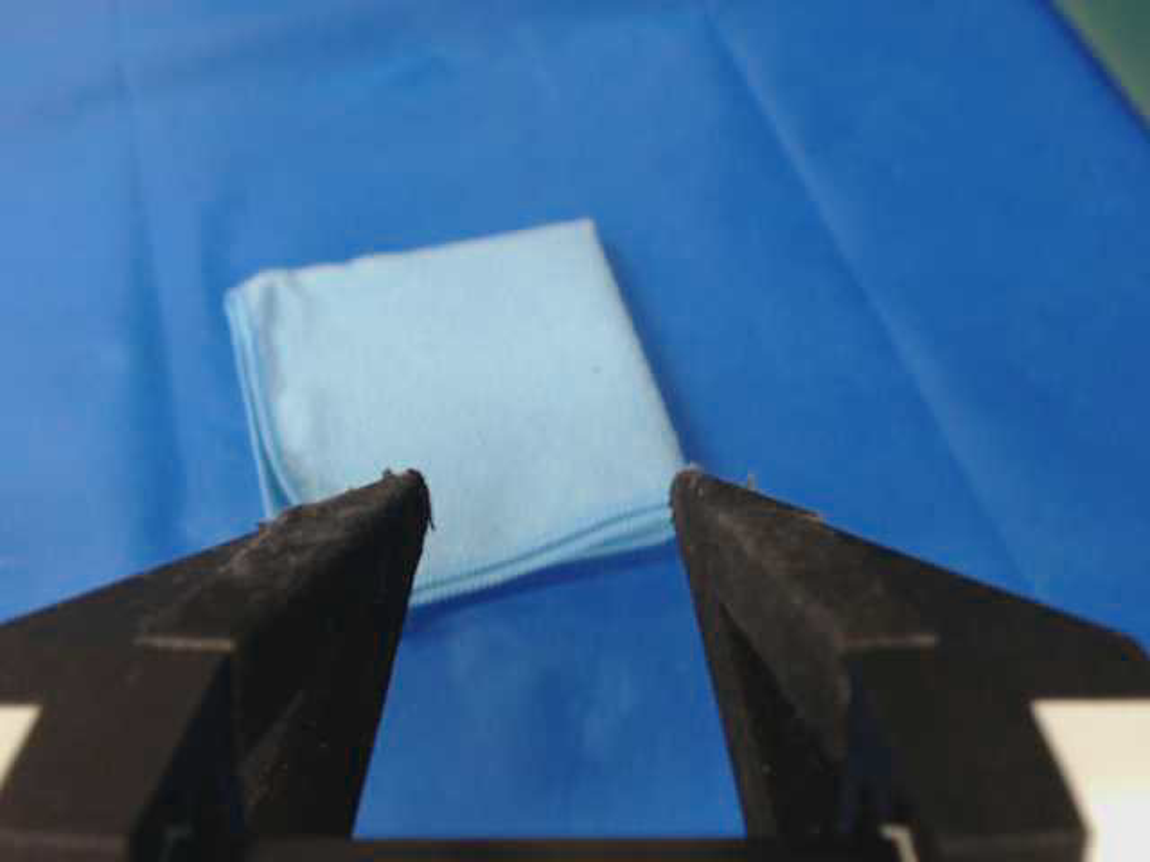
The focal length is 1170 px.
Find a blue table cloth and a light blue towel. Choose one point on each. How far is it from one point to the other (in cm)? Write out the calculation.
Blue table cloth: pixel (868, 211), depth ~ 49.2 cm
Light blue towel: pixel (477, 363), depth ~ 43.1 cm
Offset across the image ~ 17.4 cm
Depth offset = 49.2 - 43.1 = 6.1 cm
Total distance = sqrt(offset across the image**2 + depth offset**2) = sqrt(17.4**2 + 6.1**2) = 18.4 cm
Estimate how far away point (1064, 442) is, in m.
0.42
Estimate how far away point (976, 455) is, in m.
0.42
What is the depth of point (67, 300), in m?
0.48
